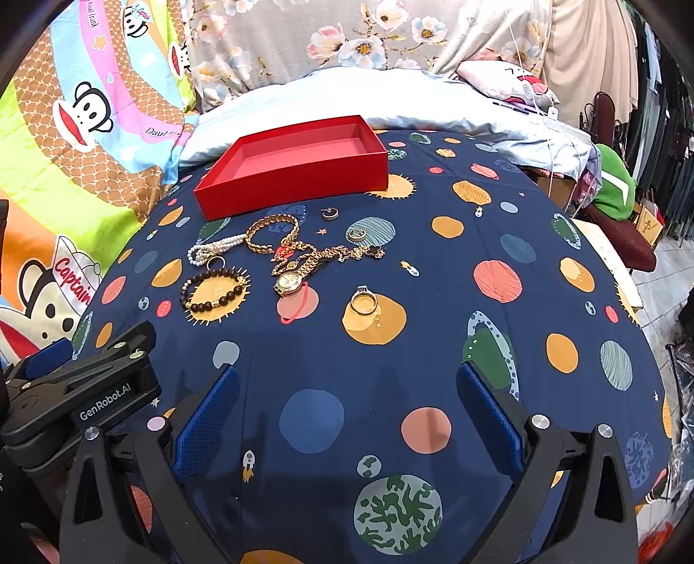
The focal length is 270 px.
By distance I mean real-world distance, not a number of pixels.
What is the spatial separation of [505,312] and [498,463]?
0.484 feet

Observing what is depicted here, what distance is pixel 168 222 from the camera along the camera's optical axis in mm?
337

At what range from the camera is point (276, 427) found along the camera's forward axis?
0.15 meters

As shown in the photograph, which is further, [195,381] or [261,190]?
[261,190]

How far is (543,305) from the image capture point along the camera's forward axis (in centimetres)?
18.6

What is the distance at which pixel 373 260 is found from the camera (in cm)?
23.7

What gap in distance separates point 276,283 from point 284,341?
0.181 feet

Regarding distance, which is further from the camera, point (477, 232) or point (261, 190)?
point (261, 190)

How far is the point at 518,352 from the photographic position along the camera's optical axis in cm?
16.4

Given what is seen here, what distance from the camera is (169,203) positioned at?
39.1 cm

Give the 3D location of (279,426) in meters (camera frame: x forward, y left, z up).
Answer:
(0.151, 0.043, -0.085)

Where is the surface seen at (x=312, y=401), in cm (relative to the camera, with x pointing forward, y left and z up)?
(16.1, 2.3, -7.0)

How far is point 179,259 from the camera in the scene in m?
0.27

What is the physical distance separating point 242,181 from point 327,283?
16.9 cm

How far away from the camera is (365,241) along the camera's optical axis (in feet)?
0.84

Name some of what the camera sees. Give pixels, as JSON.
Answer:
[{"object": "stone-set ring", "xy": [363, 300]}, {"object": "gold ring", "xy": [357, 234]}, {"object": "hoop earring", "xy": [330, 213]}]

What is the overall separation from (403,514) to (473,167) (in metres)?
0.43

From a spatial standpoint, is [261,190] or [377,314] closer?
[377,314]
